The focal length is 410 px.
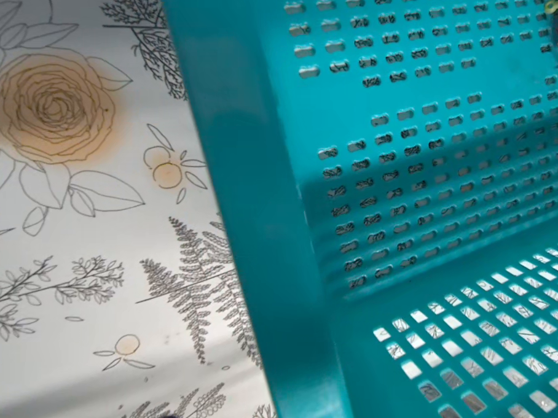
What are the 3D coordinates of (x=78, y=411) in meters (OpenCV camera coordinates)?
(-0.075, 0.075, 0.191)

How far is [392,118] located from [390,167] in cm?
2.4

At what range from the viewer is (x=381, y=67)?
0.675 feet

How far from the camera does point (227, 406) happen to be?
0.203 metres

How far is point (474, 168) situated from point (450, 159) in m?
0.017

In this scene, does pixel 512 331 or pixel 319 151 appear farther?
pixel 319 151

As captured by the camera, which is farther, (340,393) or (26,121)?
(26,121)

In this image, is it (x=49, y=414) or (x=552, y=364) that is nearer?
(x=552, y=364)

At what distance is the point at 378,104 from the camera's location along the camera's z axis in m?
0.207

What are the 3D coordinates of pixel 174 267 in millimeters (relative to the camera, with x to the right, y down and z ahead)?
(-41, 23, 194)

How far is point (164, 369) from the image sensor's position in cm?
19.6

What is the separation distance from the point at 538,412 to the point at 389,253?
100mm

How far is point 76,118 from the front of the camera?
182mm

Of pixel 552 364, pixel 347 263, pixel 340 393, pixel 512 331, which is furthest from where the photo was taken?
pixel 347 263

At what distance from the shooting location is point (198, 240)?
19.5 cm

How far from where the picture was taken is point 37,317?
0.609 ft

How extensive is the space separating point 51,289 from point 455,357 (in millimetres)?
161

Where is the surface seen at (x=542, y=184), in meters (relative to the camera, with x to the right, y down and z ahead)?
(0.166, -0.014, 0.230)

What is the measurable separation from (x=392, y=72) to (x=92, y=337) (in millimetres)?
174

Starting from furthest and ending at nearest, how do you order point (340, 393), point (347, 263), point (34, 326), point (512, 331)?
point (347, 263) → point (34, 326) → point (512, 331) → point (340, 393)

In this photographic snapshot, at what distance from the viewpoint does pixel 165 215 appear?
19.1 cm

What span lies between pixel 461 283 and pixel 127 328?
0.512 feet

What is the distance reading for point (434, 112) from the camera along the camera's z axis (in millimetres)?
212
